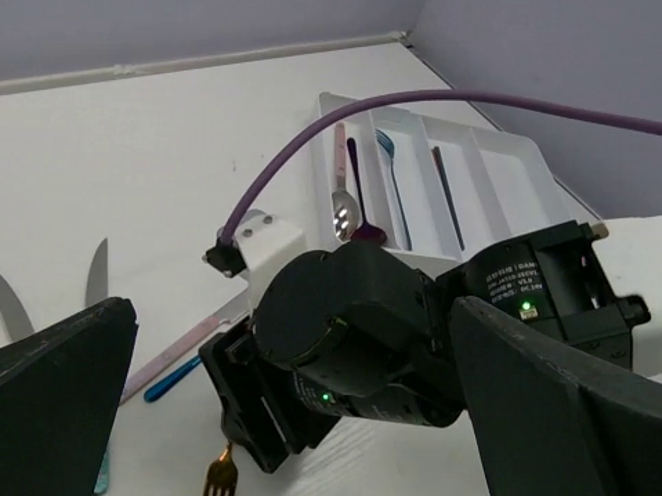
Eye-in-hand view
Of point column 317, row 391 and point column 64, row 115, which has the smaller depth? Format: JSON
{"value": "point column 317, row 391"}

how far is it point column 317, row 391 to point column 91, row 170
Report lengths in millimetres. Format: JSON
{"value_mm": 379}

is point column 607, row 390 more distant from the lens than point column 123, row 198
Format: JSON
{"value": false}

